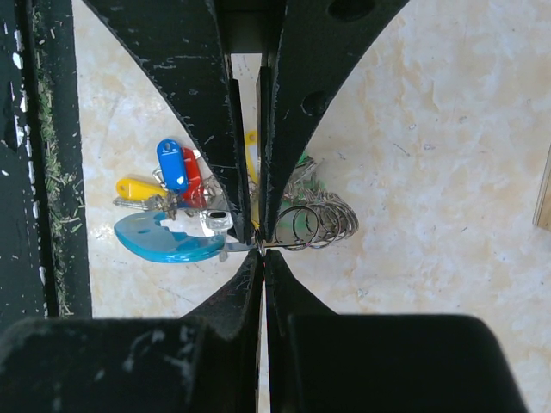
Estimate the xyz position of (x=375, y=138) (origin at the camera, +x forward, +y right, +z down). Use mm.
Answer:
(304, 91, -63)

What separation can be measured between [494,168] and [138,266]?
351 millimetres

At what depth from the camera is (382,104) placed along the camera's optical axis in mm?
297

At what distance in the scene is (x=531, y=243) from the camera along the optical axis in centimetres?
33.7

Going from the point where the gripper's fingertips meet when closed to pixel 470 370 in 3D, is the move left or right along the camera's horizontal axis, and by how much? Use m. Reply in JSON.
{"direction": "right", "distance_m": 0.022}

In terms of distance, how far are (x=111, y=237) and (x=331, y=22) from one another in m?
0.305

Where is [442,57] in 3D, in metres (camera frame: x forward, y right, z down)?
(0.290, 0.146, -0.132)

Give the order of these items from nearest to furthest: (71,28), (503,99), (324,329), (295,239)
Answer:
(324,329) < (295,239) < (71,28) < (503,99)

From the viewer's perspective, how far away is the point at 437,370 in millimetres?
31

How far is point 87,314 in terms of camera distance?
0.342 metres

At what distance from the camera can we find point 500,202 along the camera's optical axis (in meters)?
0.325

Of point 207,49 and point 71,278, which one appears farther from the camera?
point 71,278

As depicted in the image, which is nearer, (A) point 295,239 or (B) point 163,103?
(A) point 295,239

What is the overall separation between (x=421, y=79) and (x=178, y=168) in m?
0.226

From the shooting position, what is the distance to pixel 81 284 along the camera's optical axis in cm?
33.8

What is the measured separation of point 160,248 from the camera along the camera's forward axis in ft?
0.518

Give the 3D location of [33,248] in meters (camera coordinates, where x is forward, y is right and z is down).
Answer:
(0.308, -0.224, 0.036)

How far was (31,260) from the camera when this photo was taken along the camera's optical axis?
310mm

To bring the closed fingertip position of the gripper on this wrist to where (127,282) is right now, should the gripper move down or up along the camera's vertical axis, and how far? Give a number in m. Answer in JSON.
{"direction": "down", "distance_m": 0.051}

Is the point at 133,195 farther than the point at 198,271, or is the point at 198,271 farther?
the point at 198,271

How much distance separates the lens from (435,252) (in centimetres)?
33.3

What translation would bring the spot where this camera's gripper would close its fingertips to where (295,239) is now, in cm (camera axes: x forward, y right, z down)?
(0.5, 1.3, -0.6)

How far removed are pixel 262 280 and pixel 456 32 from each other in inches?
11.56

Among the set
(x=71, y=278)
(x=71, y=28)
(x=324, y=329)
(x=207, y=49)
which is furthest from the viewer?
(x=71, y=278)

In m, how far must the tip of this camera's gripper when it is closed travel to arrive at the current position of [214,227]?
0.035

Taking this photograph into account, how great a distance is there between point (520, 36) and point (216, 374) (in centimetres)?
37.4

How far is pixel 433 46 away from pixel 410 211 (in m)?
0.147
